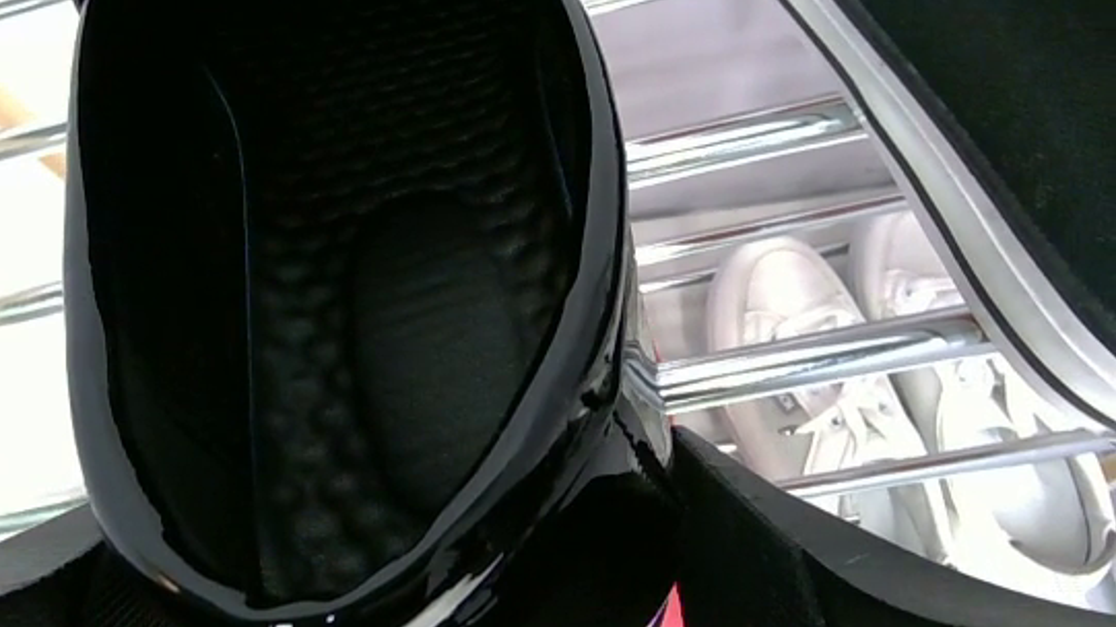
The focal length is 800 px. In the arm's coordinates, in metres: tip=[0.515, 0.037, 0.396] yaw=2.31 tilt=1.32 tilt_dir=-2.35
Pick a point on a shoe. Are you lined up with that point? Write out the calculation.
Shoe: at (355, 258)
Spot straight below the gripper: (455, 438)
Offset right in the picture ≈ -0.009 m
Offset up in the picture ≈ 0.019 m
Picture right, in the arm's axes = (cos(yaw), sin(yaw)) = (cos(2.31), sin(2.31)) = (-0.674, 0.739)
Picture up, in the arm's axes = (-sin(yaw), cos(yaw)) = (-0.739, -0.674)
Move = offset right × picture right + offset up × picture up = -0.009 × (-0.674, 0.739) + 0.019 × (-0.739, -0.674) = (-0.008, -0.019) m
Target = tip + move = (0.515, 0.037) + (-0.008, -0.019) = (0.507, 0.018) m
Distance to move = √((-0.008)² + (-0.019)²) = 0.021 m
Lined up (within 0.02 m)? 0.021 ≥ 0.02, so no
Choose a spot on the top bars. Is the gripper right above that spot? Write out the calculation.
Top bars: at (725, 137)
Spot straight below the gripper: (455, 438)
Offset right in the picture ≈ 0.062 m
Offset up in the picture ≈ 0.081 m
Picture right, in the arm's axes = (cos(yaw), sin(yaw)) = (cos(2.31), sin(2.31)) = (-0.674, 0.739)
Picture up, in the arm's axes = (-sin(yaw), cos(yaw)) = (-0.739, -0.674)
Move = offset right × picture right + offset up × picture up = 0.062 × (-0.674, 0.739) + 0.081 × (-0.739, -0.674) = (-0.102, -0.009) m
Target = tip + move = (0.515, 0.037) + (-0.102, -0.009) = (0.413, 0.028) m
Distance to move = √((-0.102)² + (-0.009)²) = 0.102 m
Lined up (within 0.02 m)? 0.102 ≥ 0.02, so no
